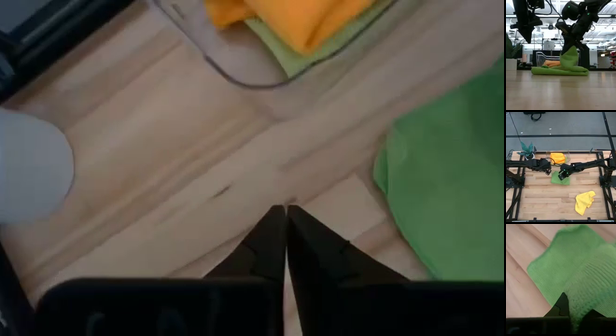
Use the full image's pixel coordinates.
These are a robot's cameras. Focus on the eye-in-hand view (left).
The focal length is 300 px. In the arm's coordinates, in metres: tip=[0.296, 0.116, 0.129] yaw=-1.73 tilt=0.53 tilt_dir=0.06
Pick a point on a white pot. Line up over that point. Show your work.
White pot: pixel (6, 163)
Going straight down, the gripper lands at: (296, 222)
Offset right in the picture ≈ -0.209 m
Offset up in the picture ≈ 0.042 m
Picture right, in the arm's axes = (cos(yaw), sin(yaw)) = (cos(-1.73), sin(-1.73)) = (-0.159, -0.987)
Picture up, in the arm's axes = (-sin(yaw), cos(yaw)) = (0.987, -0.159)
Move = offset right × picture right + offset up × picture up = -0.209 × (-0.159, -0.987) + 0.042 × (0.987, -0.159) = (0.075, 0.200) m
New position = tip + move = (0.296, 0.116) + (0.075, 0.200) = (0.371, 0.316) m
Distance to move = √(0.075² + 0.200²) = 0.214 m
Lined up already (within 0.02 m)? 0.214 ≥ 0.02, so no
